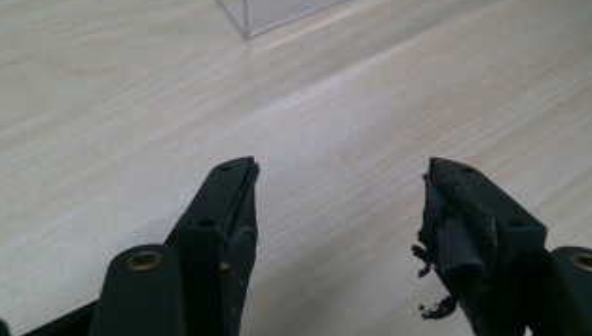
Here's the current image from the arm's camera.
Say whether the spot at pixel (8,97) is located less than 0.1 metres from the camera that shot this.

no

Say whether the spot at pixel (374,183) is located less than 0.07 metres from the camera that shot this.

no

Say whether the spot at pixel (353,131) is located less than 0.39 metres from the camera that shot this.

yes

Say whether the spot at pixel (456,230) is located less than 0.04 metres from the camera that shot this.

no

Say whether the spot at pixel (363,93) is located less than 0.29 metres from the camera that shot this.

yes

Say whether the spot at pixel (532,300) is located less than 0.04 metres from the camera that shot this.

no

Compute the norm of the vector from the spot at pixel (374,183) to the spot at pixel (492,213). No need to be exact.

~0.08 metres

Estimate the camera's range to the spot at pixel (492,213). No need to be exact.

~0.08 metres

